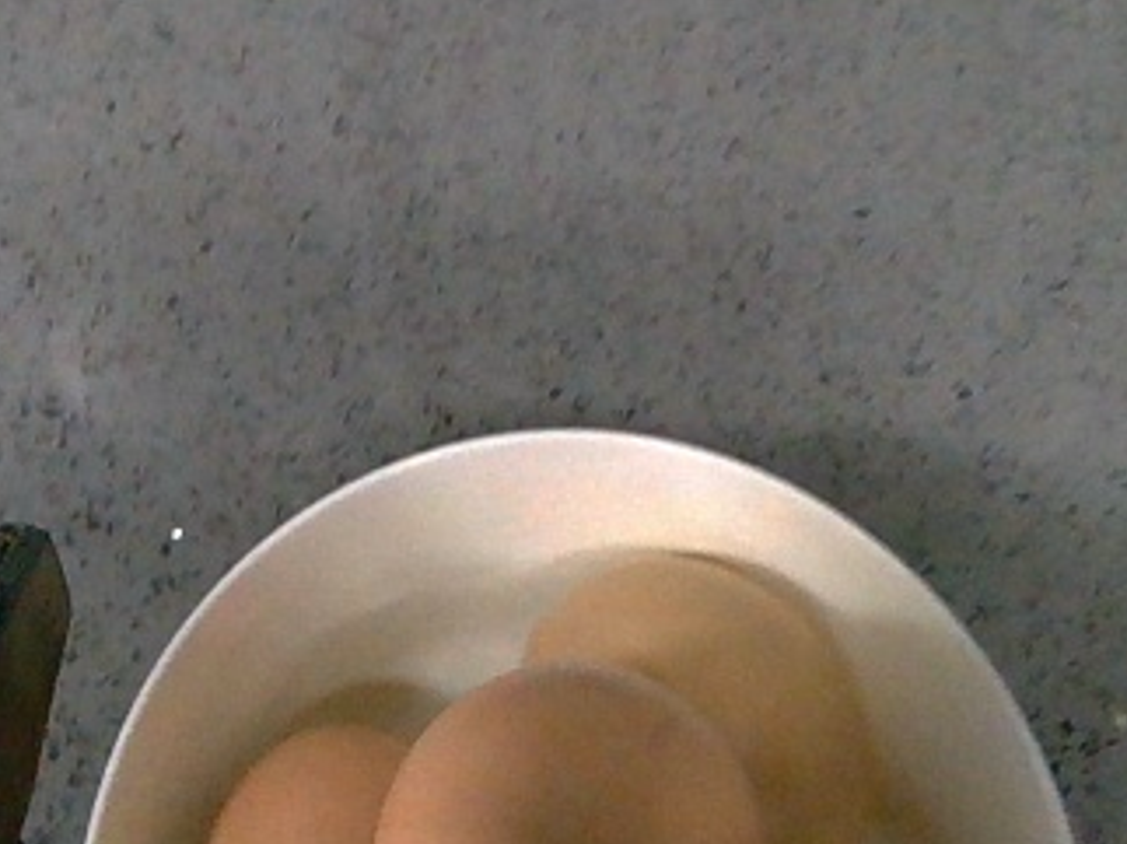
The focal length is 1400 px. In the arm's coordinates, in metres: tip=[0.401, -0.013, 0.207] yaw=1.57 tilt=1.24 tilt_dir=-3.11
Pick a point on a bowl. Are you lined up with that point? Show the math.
Bowl: pixel (386, 600)
Going straight down, the gripper lands at: (600, 806)
Offset right in the image ~ -0.030 m
Offset up in the image ~ 0.047 m
Image right, in the arm's axes = (cos(yaw), sin(yaw)) = (cos(1.57), sin(1.57)) = (0.001, 1.000)
Image up, in the arm's axes = (-sin(yaw), cos(yaw)) = (-1.000, 0.001)
Move = offset right * image right + offset up * image up = -0.030 * (0.001, 1.000) + 0.047 * (-1.000, 0.001) = (-0.047, -0.030) m
Goal = tip + move = (0.401, -0.013) + (-0.047, -0.030) = (0.354, -0.043) m
Length of the move = sqrt((-0.047)**2 + (-0.030)**2) = 0.056 m
Lined up (within 0.02 m)? 0.056 >= 0.02, so no
